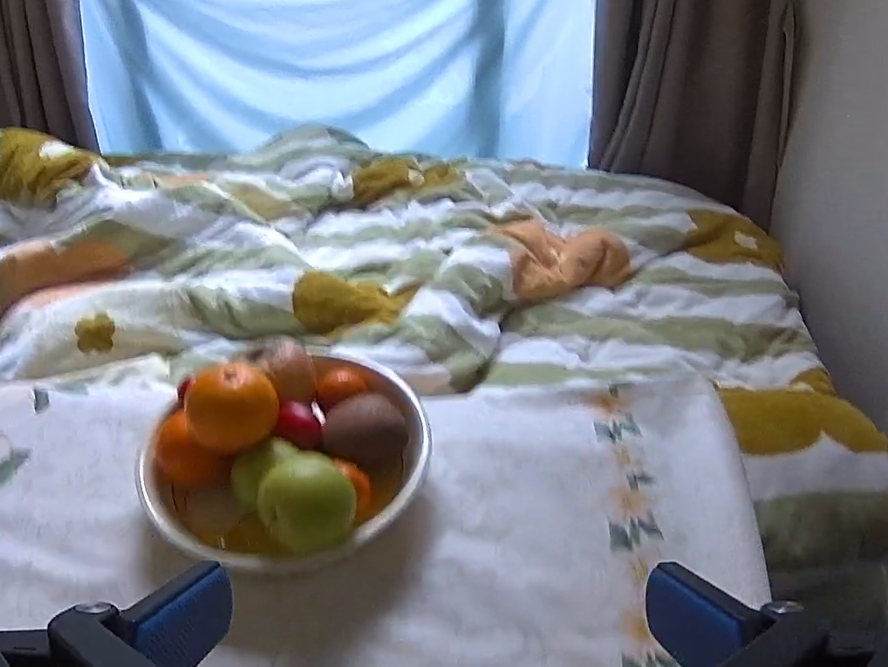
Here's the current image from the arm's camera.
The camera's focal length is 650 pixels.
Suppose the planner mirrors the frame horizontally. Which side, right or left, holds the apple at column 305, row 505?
right
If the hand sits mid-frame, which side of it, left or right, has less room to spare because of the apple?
left
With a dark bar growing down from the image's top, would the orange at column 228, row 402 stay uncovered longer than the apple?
no
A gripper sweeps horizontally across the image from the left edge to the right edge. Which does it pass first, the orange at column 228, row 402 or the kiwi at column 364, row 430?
the orange
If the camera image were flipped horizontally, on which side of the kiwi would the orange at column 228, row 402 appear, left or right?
right
